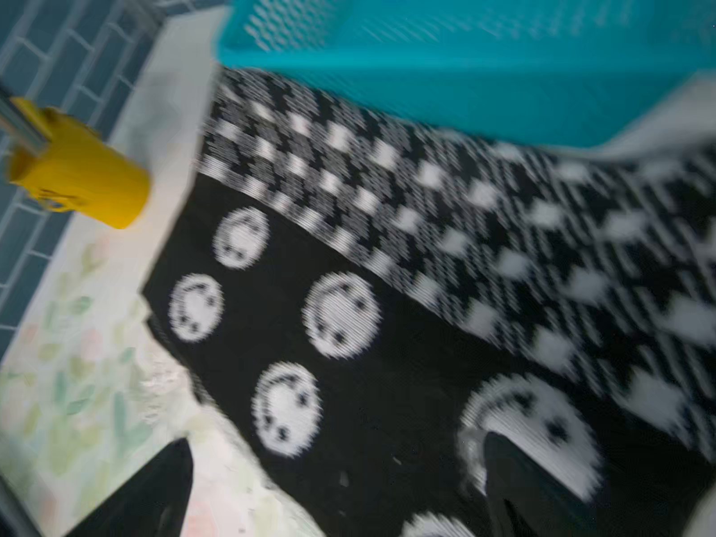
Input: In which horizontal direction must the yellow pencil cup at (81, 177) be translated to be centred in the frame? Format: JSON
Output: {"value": "right"}
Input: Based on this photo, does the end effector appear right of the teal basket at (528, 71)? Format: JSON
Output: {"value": false}
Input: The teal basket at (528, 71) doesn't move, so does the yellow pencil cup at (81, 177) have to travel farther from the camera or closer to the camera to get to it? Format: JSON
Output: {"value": "closer"}
